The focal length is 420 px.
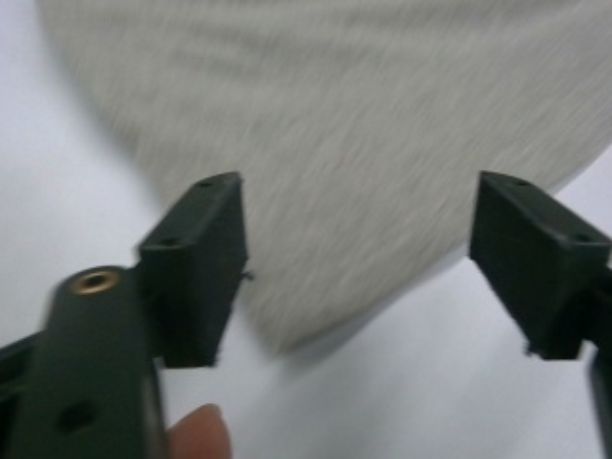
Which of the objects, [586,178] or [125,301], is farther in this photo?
[586,178]

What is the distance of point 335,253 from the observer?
0.15 meters

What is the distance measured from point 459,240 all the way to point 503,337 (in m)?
0.04

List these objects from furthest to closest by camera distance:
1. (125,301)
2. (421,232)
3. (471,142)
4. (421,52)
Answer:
(421,52)
(471,142)
(421,232)
(125,301)

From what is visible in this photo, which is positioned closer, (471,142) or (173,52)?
(471,142)

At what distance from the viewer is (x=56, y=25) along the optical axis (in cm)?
25.3

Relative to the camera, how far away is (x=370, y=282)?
0.472 feet

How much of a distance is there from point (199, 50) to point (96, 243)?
13.2 cm

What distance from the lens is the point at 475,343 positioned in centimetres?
12.9

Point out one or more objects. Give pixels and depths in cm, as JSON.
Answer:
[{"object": "shorts", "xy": [364, 106], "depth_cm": 20.4}]

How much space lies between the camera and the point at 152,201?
0.17 metres

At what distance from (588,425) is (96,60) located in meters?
0.27

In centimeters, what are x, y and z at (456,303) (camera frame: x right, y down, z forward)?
(5.1, 2.5, 13.8)

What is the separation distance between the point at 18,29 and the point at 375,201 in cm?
23.4

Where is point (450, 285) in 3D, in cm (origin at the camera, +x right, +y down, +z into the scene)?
(5.1, 2.0, 14.2)

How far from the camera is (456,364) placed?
125 millimetres

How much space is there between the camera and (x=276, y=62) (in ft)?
0.75

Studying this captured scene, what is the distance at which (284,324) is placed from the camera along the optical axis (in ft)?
0.45
